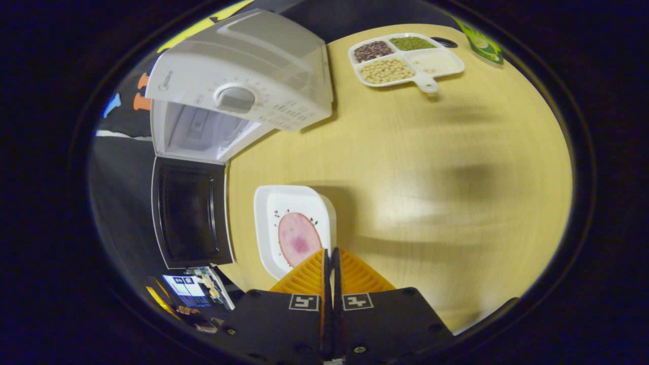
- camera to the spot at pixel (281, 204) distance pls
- 22 cm
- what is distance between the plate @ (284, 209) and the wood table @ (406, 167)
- 17 cm
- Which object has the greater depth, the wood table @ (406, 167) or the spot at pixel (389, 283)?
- the wood table @ (406, 167)
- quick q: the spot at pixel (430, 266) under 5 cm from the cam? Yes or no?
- no
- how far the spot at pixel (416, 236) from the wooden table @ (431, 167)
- 8 cm
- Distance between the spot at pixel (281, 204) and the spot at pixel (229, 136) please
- 27 cm
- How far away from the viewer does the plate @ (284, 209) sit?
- 22 cm
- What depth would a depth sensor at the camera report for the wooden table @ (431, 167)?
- 14 cm
